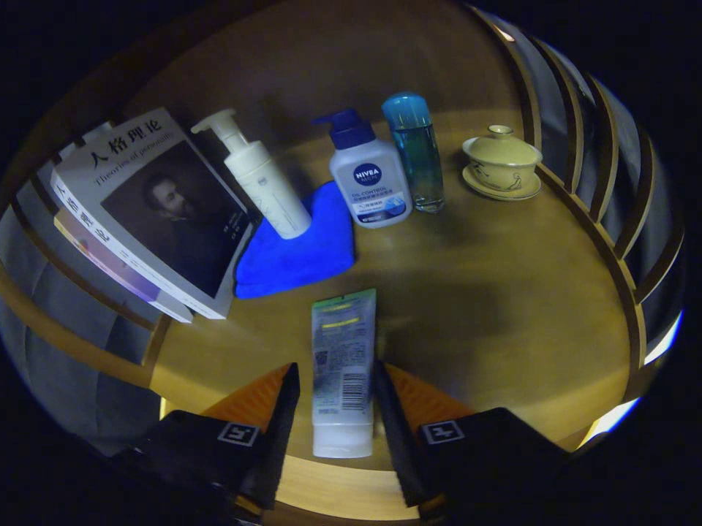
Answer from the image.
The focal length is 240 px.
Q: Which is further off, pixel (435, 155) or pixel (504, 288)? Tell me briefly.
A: Pixel (435, 155).
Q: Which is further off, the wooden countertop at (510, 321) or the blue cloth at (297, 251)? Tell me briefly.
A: The blue cloth.
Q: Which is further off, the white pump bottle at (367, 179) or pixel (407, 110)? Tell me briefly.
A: The white pump bottle at (367, 179).
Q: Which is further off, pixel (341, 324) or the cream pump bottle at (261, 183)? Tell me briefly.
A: The cream pump bottle at (261, 183).
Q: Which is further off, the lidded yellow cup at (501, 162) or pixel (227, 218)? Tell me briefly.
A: Pixel (227, 218).
